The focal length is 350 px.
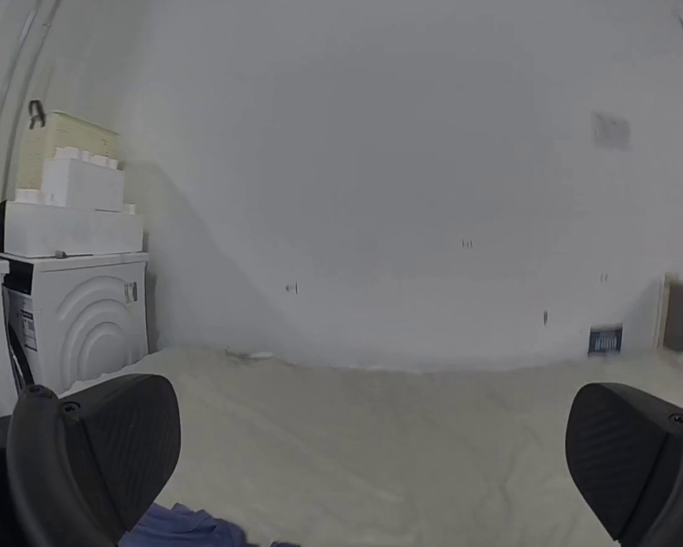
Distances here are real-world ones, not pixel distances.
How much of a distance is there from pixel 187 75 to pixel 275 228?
0.841 meters

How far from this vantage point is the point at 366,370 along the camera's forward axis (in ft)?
3.760

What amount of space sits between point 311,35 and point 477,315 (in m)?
1.318

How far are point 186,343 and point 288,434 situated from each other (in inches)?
33.39

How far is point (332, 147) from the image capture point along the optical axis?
1.241m

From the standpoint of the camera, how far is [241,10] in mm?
1242

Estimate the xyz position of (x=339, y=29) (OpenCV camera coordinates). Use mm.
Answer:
(-29, -1003, 1194)

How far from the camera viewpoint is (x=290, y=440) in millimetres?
703

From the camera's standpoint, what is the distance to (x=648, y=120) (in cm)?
103.1

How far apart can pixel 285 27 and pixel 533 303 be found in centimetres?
154.2

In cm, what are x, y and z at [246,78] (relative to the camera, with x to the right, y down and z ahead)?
(-42.0, -79.9, 126.6)

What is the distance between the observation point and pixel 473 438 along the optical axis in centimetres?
69.8

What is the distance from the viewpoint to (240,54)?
4.134 feet

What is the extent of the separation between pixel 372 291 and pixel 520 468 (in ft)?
2.649

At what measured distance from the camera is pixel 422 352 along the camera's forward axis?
1.254 metres

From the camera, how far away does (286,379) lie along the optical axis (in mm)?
1032

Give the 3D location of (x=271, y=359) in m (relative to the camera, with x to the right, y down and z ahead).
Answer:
(-0.245, 0.304, 1.186)

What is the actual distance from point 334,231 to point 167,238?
2.381 ft
